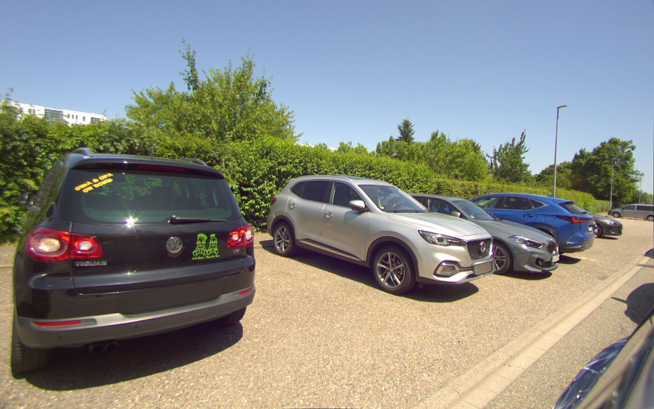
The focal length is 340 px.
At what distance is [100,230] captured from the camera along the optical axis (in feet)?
7.21

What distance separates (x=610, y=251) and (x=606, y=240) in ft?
12.3

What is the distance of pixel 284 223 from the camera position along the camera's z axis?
6.93 metres

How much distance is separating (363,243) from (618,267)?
7.04 meters

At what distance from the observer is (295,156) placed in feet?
32.0

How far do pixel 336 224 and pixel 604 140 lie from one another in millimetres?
89692

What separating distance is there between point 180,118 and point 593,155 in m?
84.3

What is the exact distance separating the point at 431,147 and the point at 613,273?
12.5 meters

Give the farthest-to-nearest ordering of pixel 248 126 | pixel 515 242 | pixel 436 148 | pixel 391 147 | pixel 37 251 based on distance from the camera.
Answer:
pixel 391 147, pixel 436 148, pixel 248 126, pixel 515 242, pixel 37 251

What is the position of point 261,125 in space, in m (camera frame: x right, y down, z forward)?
(-2.19, -2.58, 12.09)

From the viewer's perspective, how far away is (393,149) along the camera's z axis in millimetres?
20489

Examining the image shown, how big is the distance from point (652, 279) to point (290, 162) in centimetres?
862

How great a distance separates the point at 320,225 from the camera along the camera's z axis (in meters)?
6.09

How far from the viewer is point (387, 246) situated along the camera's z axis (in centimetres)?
504

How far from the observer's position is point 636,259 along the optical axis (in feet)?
31.7

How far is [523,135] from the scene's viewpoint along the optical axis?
27.9m

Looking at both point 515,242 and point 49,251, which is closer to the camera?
point 49,251

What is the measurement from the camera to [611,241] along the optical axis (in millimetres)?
13329

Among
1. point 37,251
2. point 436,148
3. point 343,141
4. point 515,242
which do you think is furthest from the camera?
point 343,141

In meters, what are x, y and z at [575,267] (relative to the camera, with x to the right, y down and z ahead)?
(5.78, 1.47, 7.72)

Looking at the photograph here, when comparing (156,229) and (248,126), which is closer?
(156,229)

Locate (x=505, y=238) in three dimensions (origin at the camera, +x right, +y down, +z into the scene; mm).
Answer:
(3539, 710, 6554)

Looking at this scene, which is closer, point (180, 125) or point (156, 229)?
point (156, 229)
